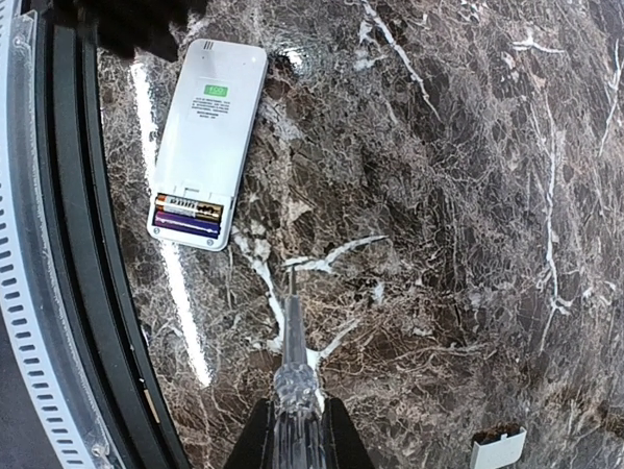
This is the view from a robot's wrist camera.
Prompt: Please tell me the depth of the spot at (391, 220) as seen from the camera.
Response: The camera is 242mm from the spot at (391, 220).

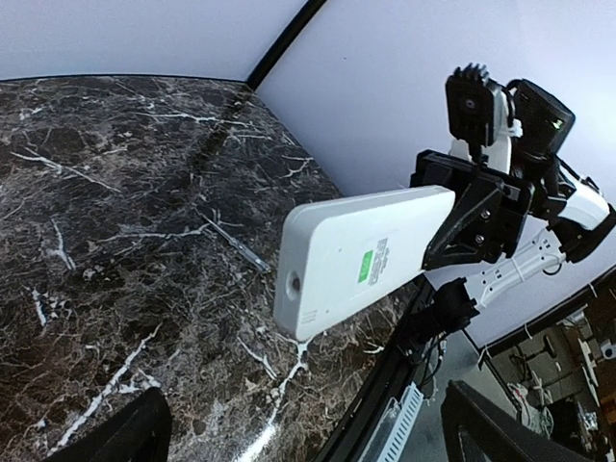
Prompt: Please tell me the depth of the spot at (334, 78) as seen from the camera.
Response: The camera is 797mm from the spot at (334, 78).

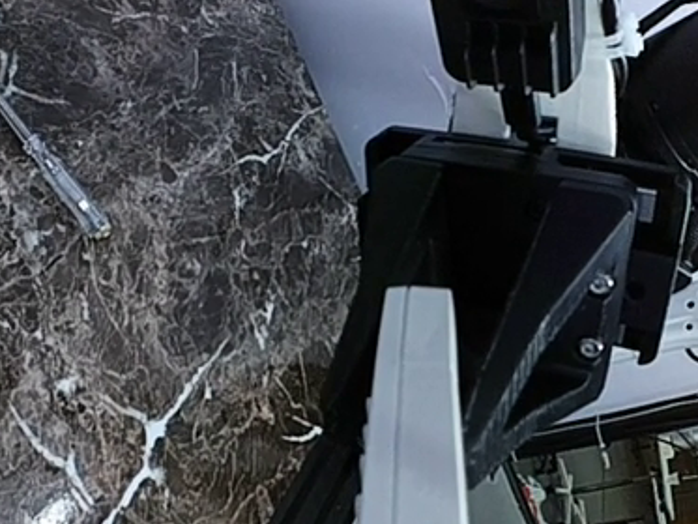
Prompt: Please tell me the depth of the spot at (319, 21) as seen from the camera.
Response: The camera is 718mm from the spot at (319, 21).

